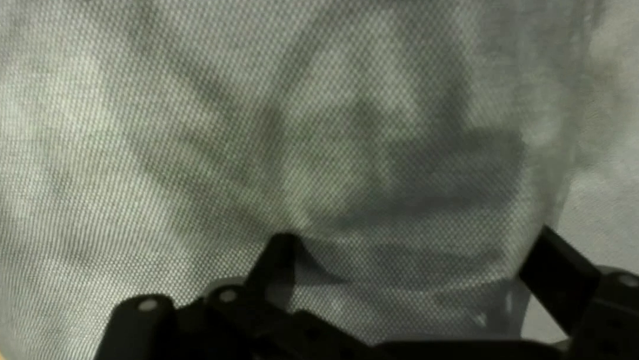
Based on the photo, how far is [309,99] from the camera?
0.451ft

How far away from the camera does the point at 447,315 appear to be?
0.465 ft

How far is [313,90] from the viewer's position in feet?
0.449

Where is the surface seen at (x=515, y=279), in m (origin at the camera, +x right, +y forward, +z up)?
(0.064, 0.140, -0.033)

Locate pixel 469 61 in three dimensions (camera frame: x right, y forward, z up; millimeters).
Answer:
(44, 127, 35)

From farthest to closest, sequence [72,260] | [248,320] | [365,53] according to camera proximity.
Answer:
1. [72,260]
2. [365,53]
3. [248,320]

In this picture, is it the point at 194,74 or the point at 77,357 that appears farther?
the point at 77,357

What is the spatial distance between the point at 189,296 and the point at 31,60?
0.101m

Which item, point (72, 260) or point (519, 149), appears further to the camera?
point (72, 260)

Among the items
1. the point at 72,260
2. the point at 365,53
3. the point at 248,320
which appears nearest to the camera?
the point at 248,320

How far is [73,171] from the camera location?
15.9 cm

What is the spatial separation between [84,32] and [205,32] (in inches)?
1.71

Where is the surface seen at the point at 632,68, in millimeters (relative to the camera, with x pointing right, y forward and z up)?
(221, 306, 79)

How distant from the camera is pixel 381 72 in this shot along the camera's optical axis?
13.1cm

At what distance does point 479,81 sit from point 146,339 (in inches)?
4.40

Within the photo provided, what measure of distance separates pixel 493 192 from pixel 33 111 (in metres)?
0.162

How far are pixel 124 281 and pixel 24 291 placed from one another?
0.158 feet

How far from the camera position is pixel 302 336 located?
0.088m

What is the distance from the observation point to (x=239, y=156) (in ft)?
0.488

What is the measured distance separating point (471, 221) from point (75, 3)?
148mm

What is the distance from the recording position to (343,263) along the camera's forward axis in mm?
147

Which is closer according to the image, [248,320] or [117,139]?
[248,320]

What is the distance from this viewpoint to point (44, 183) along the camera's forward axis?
162 millimetres
